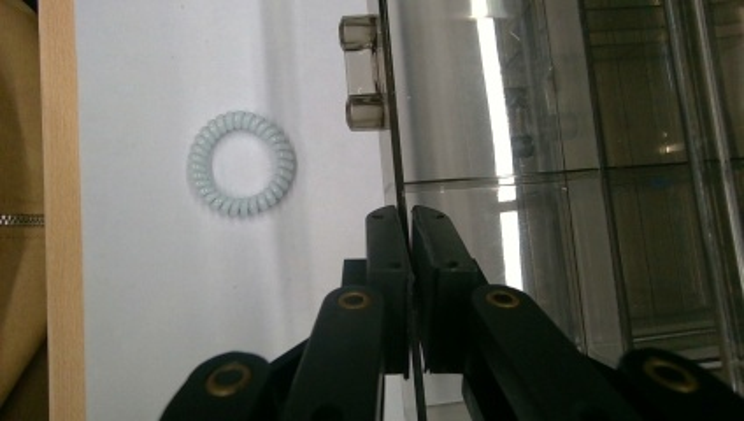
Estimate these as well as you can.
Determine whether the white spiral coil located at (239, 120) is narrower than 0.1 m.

Yes.

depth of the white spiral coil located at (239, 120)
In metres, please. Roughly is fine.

0.20

